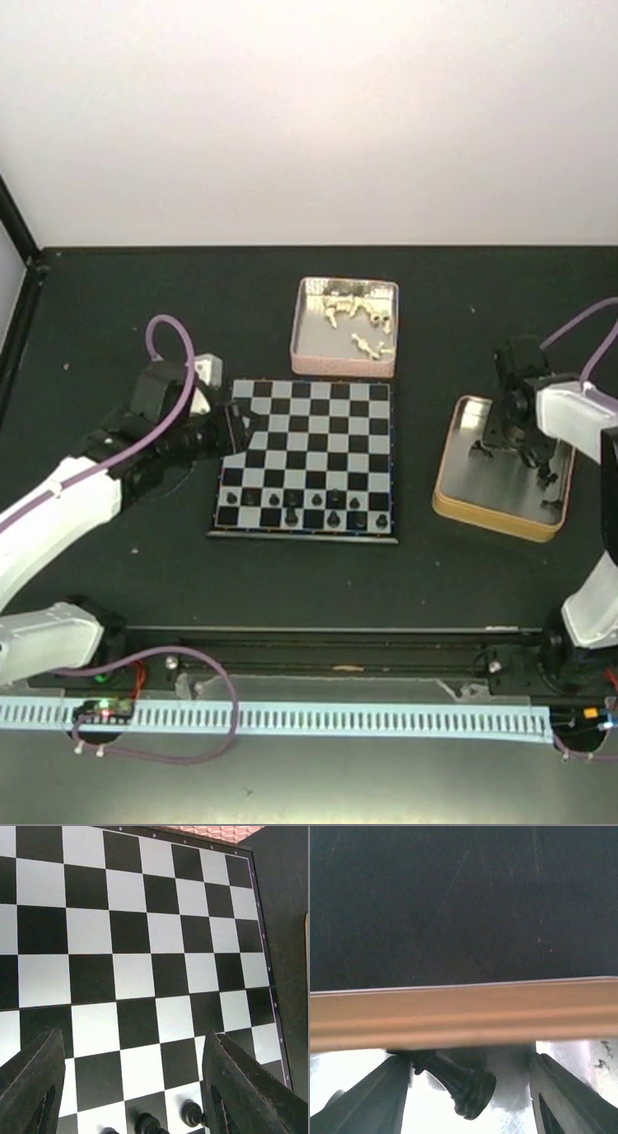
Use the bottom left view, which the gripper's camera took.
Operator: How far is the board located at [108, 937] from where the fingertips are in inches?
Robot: 5.3 inches
